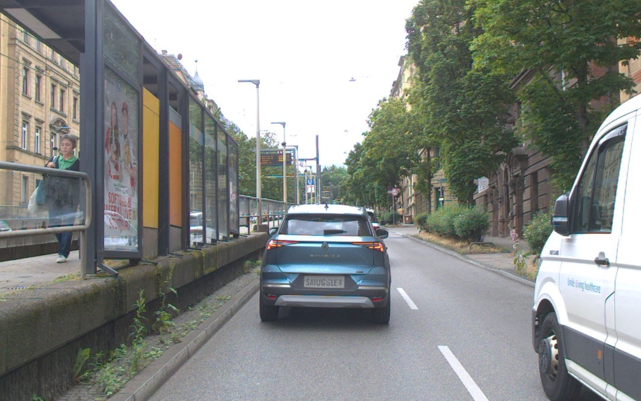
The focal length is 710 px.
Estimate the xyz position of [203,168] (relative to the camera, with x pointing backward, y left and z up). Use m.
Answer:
(-11.60, 1.93, 0.50)

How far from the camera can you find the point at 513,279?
15871 mm

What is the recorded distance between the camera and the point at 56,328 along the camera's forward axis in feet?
15.9

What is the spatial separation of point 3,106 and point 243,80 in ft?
103

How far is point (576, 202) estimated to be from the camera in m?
5.56

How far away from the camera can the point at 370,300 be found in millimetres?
8560

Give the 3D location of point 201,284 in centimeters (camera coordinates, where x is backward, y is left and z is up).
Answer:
(-1016, 173, -115)

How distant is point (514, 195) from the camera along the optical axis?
31.2 meters

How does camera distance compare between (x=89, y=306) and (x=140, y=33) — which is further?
(x=140, y=33)

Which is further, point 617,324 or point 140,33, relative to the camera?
point 140,33

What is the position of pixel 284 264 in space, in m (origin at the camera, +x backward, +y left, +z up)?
(-8.66, 0.45, -0.75)

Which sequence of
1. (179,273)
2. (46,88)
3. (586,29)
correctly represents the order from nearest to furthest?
(179,273)
(586,29)
(46,88)

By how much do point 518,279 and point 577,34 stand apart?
5.55m

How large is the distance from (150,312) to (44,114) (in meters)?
46.4

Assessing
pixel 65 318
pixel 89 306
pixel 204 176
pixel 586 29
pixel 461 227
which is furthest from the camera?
pixel 461 227

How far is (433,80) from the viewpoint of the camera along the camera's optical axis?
25479 mm

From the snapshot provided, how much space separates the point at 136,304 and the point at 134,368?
0.86m

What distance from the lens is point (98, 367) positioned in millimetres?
5782

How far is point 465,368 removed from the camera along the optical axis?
6963 millimetres

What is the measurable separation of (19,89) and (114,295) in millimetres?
44266

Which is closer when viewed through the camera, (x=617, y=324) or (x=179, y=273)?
(x=617, y=324)

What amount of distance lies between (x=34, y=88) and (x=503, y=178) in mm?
32559

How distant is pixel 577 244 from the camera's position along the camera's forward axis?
18.0 ft
